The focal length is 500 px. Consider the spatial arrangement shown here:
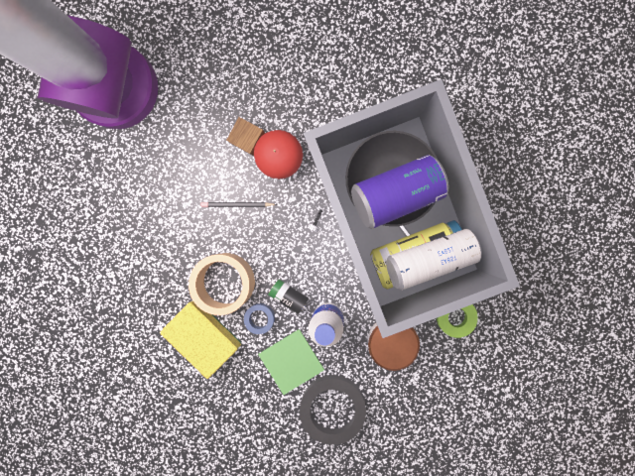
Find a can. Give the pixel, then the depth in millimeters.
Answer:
(434,259), 706 millimeters

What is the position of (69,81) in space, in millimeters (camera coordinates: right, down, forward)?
(-325, -206, 684)

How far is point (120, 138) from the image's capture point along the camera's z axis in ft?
2.866

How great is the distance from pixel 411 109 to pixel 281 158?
0.692ft

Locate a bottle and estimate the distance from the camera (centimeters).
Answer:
(326, 324), 73.4 centimeters

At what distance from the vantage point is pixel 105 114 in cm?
78.1

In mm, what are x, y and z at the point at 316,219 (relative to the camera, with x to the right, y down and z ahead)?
(-2, -31, 845)

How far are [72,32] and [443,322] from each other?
2.189 feet

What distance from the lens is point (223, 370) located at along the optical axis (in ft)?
2.871

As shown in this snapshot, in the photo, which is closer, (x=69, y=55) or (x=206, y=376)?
(x=69, y=55)

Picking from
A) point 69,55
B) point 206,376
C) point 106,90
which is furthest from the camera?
point 206,376

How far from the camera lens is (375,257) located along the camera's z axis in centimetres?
78.3

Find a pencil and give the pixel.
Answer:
(235,204)

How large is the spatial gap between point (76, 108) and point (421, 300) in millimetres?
598

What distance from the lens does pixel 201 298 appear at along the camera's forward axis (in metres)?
0.831

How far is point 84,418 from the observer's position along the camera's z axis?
89.3cm

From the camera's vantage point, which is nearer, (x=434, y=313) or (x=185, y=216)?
(x=434, y=313)

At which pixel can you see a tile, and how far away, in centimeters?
(291, 362), 86.2 centimeters

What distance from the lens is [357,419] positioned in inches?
33.02

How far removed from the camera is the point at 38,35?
1.794ft

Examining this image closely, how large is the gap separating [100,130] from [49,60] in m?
0.280
